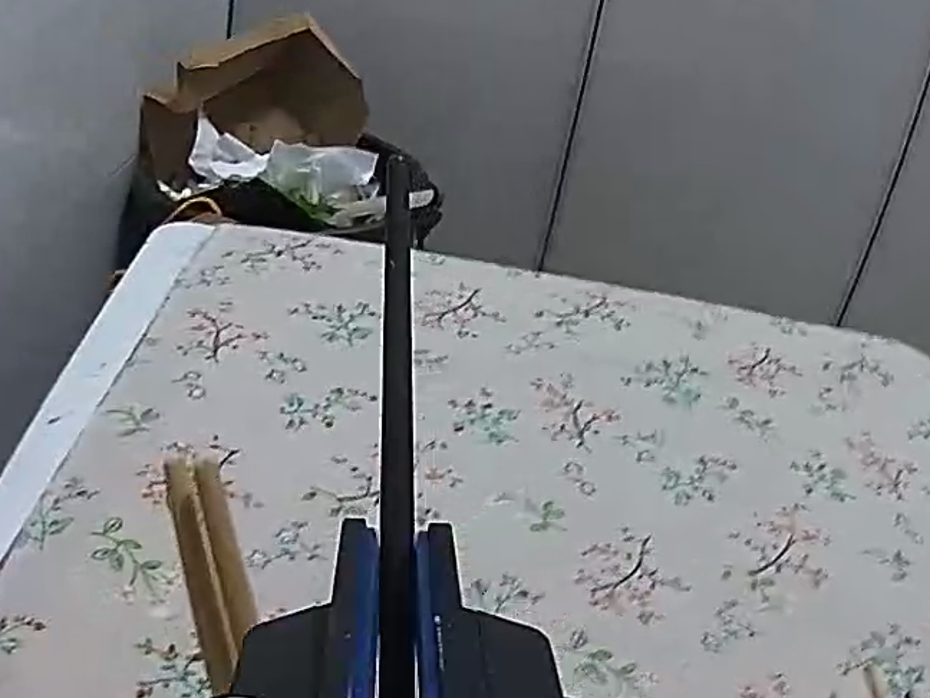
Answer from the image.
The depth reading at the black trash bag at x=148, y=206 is seven hundred thirty-five millimetres.
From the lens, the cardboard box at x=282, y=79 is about eight hundred thirty-three millimetres away.
